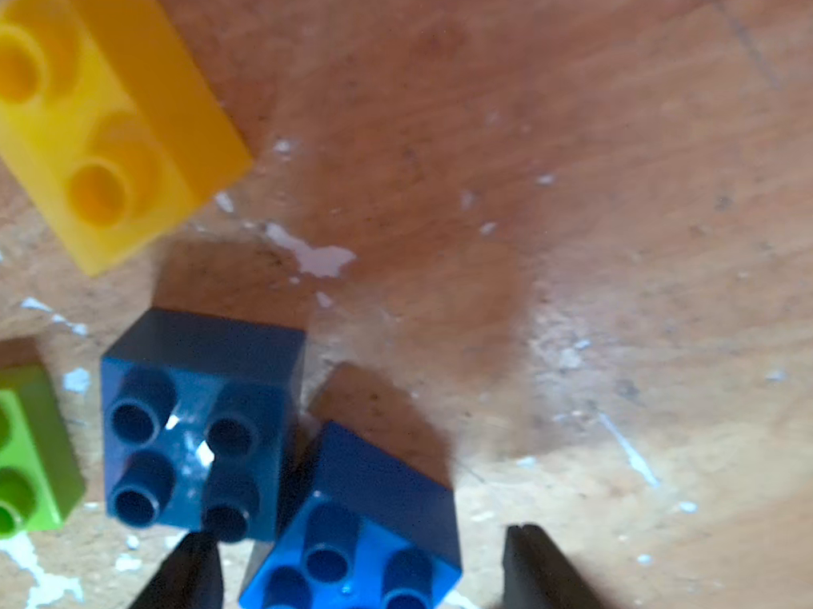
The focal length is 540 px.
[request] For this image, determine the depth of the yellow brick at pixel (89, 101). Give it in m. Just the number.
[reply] 0.068
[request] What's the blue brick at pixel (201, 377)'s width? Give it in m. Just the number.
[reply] 0.031
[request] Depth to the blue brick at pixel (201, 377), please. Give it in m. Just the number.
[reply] 0.089
